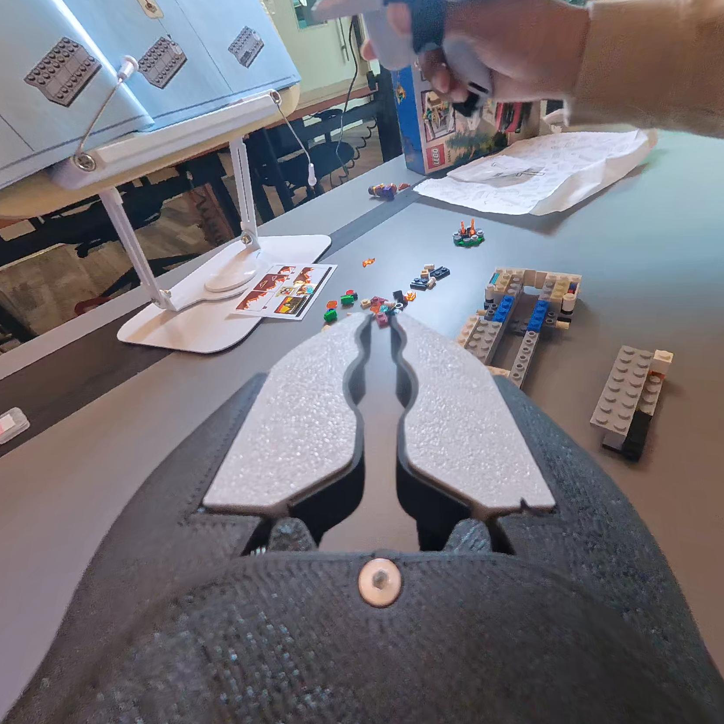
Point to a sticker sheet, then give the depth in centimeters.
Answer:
[287, 290], 37.1 centimeters

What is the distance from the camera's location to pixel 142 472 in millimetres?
245

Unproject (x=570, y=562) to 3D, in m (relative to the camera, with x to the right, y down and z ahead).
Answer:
(0.033, 0.032, 0.056)

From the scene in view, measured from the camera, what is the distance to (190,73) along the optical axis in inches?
11.15

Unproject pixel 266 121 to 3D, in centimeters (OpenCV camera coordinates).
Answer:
(-9.5, -24.2, 34.6)

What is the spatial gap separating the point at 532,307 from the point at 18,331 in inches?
78.13

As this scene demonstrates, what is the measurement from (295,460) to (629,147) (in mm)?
555

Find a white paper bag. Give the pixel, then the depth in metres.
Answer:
[535,171], 0.451 metres

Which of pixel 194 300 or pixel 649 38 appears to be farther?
pixel 194 300

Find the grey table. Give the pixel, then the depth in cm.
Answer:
(145, 444), 26.3 cm

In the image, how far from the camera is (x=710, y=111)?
222mm

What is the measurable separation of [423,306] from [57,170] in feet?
0.879

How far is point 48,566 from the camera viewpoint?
0.212 m

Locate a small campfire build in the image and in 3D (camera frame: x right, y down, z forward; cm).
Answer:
[467, 235], at (11.5, -13.6, 36.3)

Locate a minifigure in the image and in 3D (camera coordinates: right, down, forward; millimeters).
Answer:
(383, 191), at (33, -254, 504)

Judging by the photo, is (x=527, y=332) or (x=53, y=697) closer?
(x=53, y=697)

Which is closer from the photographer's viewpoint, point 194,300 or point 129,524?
point 129,524

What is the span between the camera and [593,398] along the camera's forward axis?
0.656ft

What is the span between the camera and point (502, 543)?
0.199 feet

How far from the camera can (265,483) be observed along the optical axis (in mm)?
70

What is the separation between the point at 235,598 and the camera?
51mm

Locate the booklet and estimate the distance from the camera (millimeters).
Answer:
[77,36], 222 millimeters

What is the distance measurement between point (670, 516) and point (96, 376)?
1.403 feet
